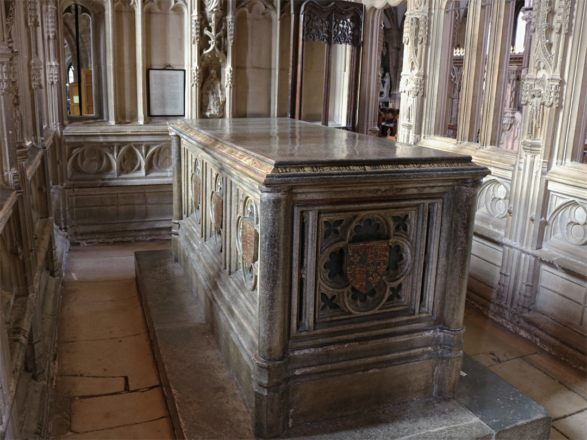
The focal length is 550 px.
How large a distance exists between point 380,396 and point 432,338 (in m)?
0.38

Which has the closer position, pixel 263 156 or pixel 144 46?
pixel 263 156

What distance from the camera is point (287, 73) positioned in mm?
6742

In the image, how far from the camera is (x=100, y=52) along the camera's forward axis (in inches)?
251

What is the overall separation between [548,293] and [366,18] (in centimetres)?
410

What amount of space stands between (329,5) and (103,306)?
426 centimetres

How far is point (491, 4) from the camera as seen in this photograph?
4.84 meters

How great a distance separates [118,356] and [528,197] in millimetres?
3255

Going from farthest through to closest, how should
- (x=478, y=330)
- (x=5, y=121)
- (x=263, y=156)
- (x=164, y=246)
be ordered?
(x=164, y=246) → (x=478, y=330) → (x=5, y=121) → (x=263, y=156)

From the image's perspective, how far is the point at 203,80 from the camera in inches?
256

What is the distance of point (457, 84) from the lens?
12188 millimetres

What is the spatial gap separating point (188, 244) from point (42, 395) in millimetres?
1688

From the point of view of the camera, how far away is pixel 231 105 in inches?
257

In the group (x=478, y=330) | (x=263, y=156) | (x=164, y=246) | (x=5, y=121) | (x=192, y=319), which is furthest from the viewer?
(x=164, y=246)

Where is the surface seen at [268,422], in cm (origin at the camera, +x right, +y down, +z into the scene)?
(-11, 89, 240)

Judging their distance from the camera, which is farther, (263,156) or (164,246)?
(164,246)

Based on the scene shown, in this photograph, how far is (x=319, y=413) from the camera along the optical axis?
2529 millimetres

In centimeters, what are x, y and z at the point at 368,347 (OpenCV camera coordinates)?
(35, 60, 257)

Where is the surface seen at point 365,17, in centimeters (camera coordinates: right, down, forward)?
(88, -248, 670)

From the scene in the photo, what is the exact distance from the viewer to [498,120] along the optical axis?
15.7 ft

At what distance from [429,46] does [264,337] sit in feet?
13.2

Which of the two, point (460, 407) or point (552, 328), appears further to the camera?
point (552, 328)

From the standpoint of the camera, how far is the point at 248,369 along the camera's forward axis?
8.73 feet
